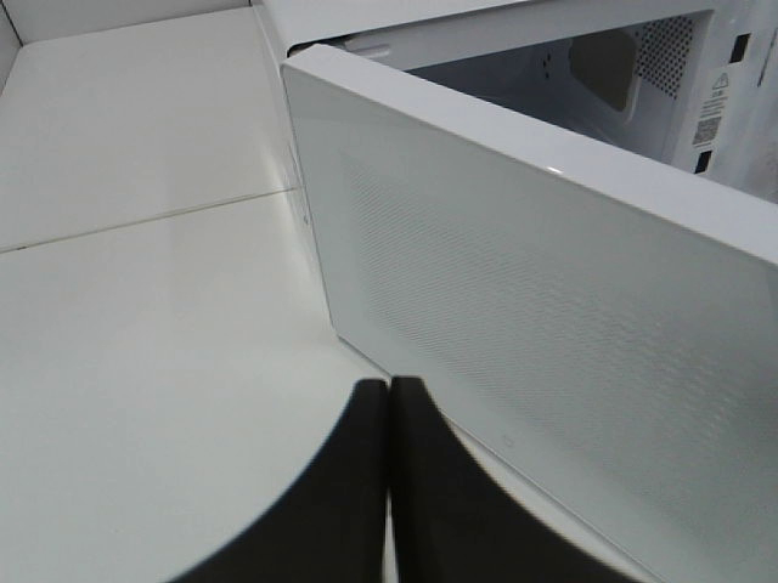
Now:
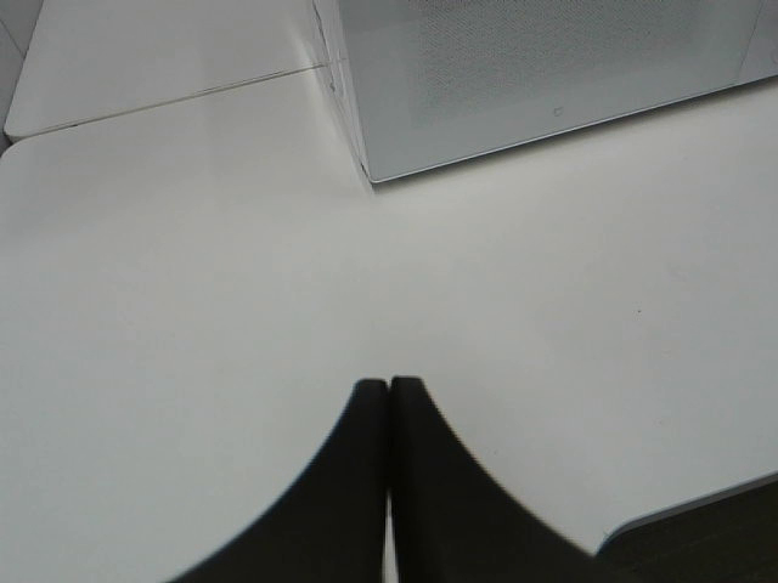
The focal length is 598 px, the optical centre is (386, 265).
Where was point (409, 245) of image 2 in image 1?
hidden
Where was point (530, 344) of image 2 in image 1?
hidden
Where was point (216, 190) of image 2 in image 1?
[177, 332]
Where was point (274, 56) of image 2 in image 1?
[244, 175]
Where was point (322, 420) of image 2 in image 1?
out of view
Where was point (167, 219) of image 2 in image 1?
[121, 367]
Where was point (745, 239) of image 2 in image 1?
hidden
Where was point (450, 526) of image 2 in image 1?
on the gripper
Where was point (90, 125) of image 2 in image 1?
[43, 248]
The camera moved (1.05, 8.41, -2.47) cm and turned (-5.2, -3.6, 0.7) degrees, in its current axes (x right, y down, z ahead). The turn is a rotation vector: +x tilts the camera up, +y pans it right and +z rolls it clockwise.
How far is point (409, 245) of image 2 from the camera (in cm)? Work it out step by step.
In image 1: hidden, so can't triangulate
Estimated depth ~ 48.8 cm
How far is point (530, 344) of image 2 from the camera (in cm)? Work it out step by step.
In image 1: hidden, so can't triangulate
Estimated depth ~ 41.1 cm
